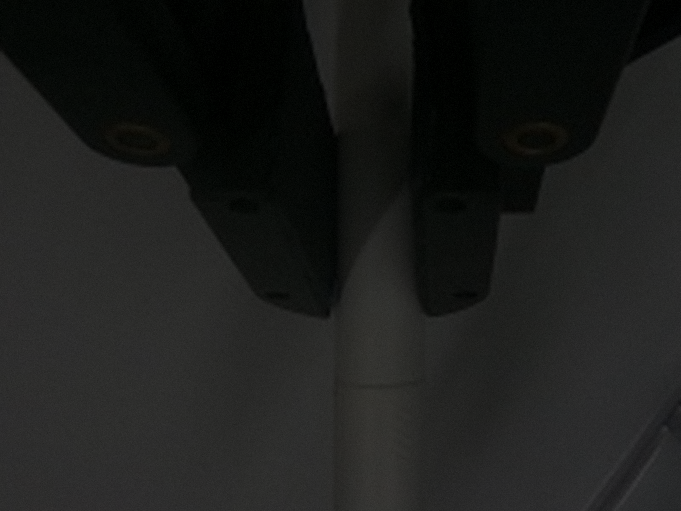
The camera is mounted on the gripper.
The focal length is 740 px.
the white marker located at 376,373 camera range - 9.1 cm
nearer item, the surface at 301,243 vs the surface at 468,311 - the surface at 301,243
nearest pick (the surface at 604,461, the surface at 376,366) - the surface at 376,366
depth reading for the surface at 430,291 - 9.7 cm
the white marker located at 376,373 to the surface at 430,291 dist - 1.3 cm
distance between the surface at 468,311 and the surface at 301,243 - 7.1 cm
